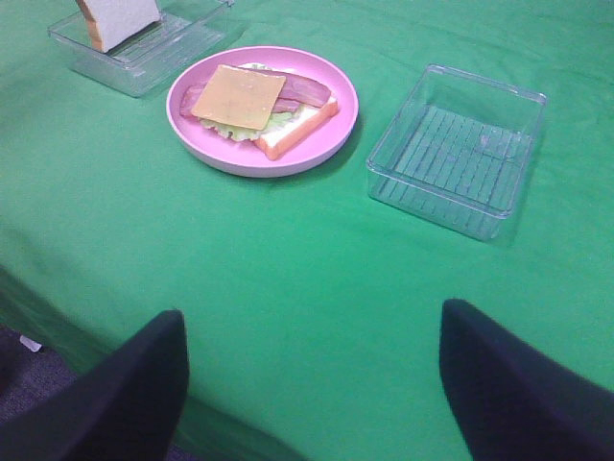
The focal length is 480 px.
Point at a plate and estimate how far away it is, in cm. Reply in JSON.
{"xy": [242, 158], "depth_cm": 48.6}
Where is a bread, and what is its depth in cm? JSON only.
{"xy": [273, 143], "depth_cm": 48.0}
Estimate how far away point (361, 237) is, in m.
0.436
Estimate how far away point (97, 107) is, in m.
0.537
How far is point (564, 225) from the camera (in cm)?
45.4
